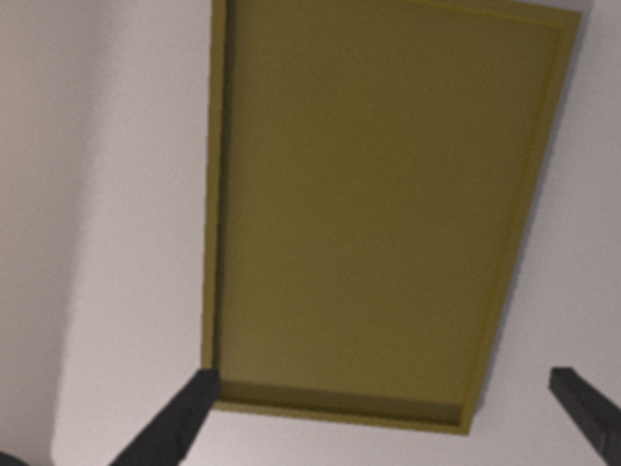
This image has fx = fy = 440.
**how far till the fingertips are even with the tray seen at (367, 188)
(in m) Format: JSON**
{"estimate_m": 0.146}

**Quick check: fingertips to pixel (398, 71), along the approach axis, how far? (in m) Format: JSON**
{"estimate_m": 0.144}

**Please report the distance between the lens and pixel (466, 177). (in m) Format: JSON**
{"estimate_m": 0.275}

**Where is the tray left-right relative to the gripper fingers, and how far? (in m) Format: JSON Use signs: + is right.**
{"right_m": -0.003}

**is pixel (398, 71) left of the jaws
Format: JSON**
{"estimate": false}

